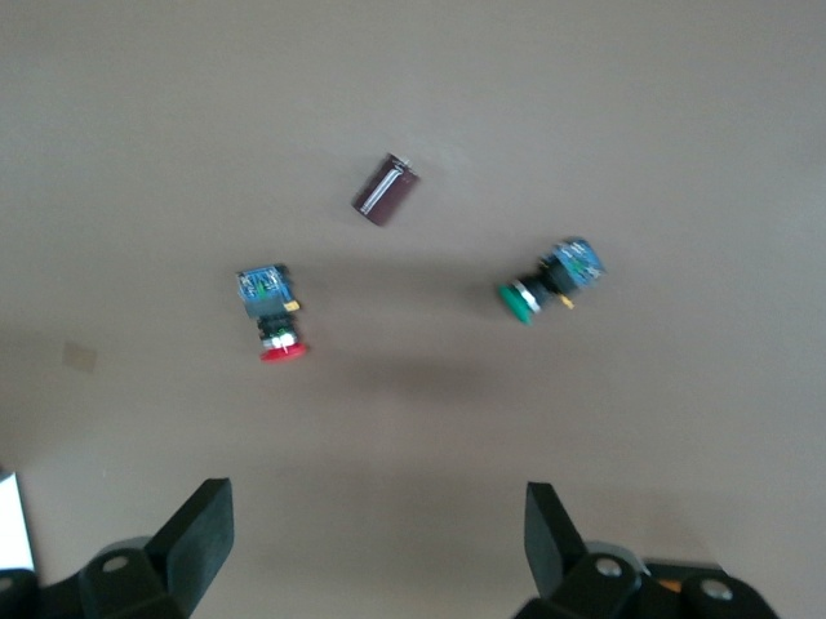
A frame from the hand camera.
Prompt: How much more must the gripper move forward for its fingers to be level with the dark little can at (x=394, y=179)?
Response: 0.242 m

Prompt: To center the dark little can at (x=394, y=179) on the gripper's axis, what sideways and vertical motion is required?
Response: left 0.004 m, then up 0.135 m

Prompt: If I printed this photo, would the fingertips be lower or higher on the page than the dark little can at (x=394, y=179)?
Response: lower

